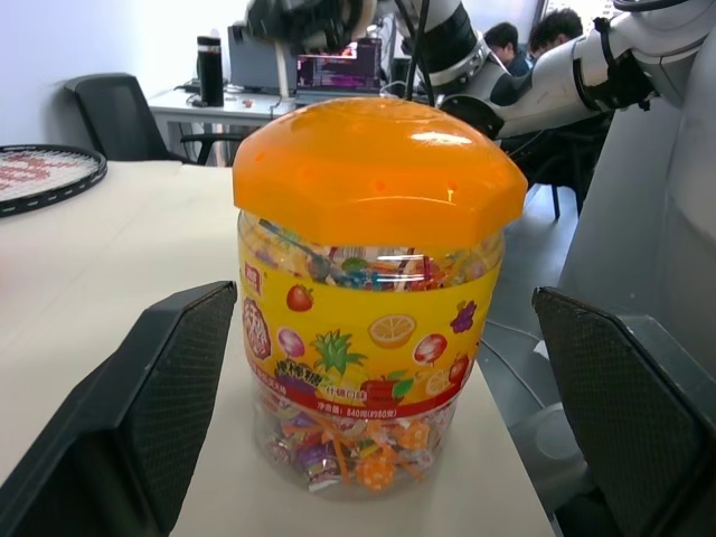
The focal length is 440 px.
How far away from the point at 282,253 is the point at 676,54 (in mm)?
328

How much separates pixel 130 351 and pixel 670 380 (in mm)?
78

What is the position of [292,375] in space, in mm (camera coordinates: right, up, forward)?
(-28, -46, 193)

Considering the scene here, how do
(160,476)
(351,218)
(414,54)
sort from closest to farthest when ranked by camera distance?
(160,476) < (351,218) < (414,54)

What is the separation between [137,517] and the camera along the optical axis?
61mm

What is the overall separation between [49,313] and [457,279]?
35.5 cm

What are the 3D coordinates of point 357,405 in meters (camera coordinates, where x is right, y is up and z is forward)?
(0.000, -0.059, 0.191)

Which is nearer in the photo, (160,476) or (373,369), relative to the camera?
(160,476)

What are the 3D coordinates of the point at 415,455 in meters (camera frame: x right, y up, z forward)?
(0.030, -0.095, 0.223)

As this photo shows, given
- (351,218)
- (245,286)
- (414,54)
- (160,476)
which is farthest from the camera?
(414,54)

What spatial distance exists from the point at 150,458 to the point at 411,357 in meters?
0.13

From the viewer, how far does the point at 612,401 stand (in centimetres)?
7.2

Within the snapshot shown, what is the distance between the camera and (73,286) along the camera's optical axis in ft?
1.32

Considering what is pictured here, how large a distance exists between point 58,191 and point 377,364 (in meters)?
0.57

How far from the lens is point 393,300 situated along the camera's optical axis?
16.2 cm

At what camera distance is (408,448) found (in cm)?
21.7

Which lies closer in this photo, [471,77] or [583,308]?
[583,308]

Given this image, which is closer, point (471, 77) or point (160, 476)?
point (160, 476)

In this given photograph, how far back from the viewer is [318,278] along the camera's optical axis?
0.534 feet

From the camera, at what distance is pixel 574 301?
0.287 ft

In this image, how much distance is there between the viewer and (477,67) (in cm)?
40.9

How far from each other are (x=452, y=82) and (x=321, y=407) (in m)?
0.34

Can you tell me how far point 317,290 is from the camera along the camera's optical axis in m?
0.17
